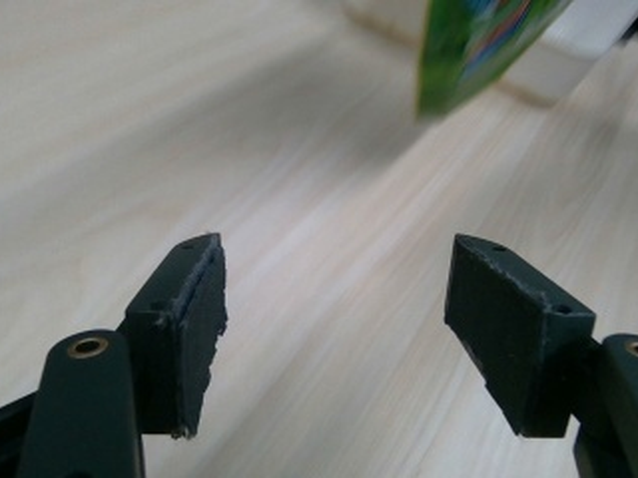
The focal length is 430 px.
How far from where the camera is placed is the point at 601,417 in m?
0.068

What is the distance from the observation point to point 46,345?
17.3cm

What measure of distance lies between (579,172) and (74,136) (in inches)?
13.33

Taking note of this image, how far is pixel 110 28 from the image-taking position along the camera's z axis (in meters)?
0.319

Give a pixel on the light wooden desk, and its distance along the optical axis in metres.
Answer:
(76, 120), 0.253 metres

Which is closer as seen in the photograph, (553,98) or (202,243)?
(202,243)

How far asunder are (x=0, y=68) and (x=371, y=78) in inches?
10.20

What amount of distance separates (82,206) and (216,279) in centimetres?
16.2

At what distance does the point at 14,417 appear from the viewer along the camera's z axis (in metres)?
0.060

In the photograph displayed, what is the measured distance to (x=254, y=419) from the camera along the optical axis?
0.567 ft

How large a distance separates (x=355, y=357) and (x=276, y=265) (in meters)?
0.060

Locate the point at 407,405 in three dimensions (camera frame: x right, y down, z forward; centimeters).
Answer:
(3.8, 7.2, 18.9)

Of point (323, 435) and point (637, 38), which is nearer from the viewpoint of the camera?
point (323, 435)

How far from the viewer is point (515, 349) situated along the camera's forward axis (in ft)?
0.259

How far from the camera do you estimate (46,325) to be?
17.8 centimetres

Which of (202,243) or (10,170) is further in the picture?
(10,170)

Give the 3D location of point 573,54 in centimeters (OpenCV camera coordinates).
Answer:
(18.8, -13.7, 32.7)

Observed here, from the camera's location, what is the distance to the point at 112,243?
20.8 cm
